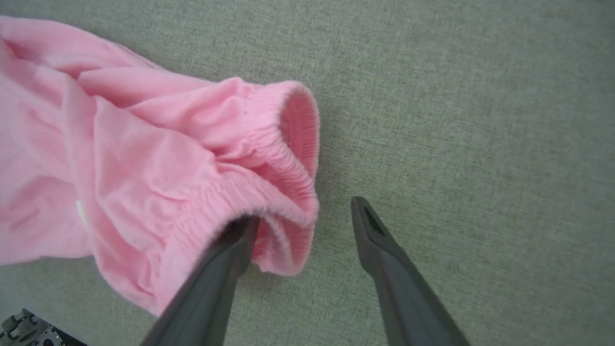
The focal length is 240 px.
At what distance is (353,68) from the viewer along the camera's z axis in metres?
0.135

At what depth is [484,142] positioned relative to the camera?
0.416ft

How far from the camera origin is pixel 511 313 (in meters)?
0.122

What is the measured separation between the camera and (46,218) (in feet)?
0.424

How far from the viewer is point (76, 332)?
166mm

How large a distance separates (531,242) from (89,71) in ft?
0.840

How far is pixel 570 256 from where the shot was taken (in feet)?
0.394

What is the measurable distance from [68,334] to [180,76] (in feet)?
0.698

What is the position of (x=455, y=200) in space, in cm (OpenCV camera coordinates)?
(8.0, 1.5, 12.6)

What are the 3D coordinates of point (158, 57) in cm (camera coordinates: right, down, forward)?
(-9.4, -7.2, 14.7)

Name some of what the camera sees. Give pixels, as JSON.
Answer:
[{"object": "gathered waistband", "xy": [288, 158]}]

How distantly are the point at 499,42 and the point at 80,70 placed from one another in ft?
0.795

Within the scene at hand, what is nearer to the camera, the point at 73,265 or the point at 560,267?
the point at 560,267

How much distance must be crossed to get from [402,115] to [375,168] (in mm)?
33

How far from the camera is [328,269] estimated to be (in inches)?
5.23

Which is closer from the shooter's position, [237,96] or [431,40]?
[237,96]

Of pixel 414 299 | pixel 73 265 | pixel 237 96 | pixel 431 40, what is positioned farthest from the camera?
pixel 73 265

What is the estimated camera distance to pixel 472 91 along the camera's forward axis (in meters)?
0.129
